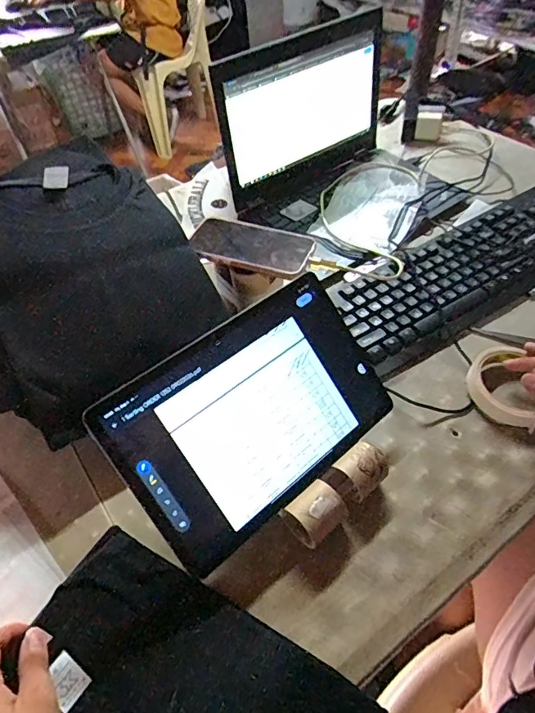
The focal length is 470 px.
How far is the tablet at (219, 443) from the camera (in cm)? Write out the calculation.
Edge pixels: (136, 500), (357, 344)
True span ≈ 24.4 cm
Span in pixels = √((357 - 136)² + (500 - 344)²) = 271 px
Depth = focal length · true span / span in pixels = 470 · 24.4 / 271 = 42.3 cm
